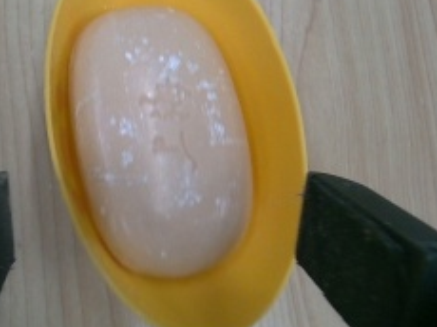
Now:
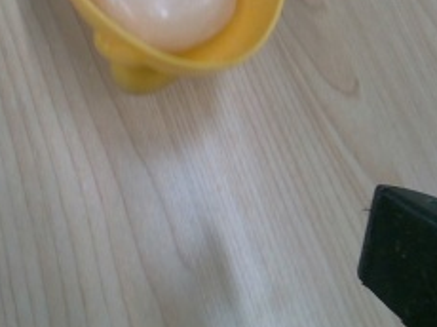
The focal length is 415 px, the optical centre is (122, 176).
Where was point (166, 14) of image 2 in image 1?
[165, 255]
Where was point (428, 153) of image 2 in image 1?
out of view
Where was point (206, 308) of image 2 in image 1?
out of view
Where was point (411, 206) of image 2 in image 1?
on the gripper
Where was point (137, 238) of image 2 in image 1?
out of view
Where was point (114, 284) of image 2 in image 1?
out of view
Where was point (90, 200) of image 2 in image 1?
out of view
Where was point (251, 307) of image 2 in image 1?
out of view
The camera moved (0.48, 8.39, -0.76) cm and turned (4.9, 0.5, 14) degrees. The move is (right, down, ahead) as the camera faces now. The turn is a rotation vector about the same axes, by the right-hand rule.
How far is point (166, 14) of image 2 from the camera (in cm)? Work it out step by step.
Match in image 1: (165, 255)
Lens distortion: small
With the camera's turn undone = (165, 255) rotated by (-4.9, -0.5, -14) degrees = (185, 279)
Shift in y = 279 − 14 = 265 px
Pixels from centre = 279 − 176 = 103 px
Depth = (focal length × move down − pixels from centre × move ahead) / shift = (415 × 8.39 − 103 × (-0.76)) / 265 = (3481.85 − (-78.28)) / 265 = 3560.13 / 265 = 13.4 cm
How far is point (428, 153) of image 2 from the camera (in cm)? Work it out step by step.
Match in image 1: out of view, so can't triangulate
Estimated depth ≈ 17.6 cm
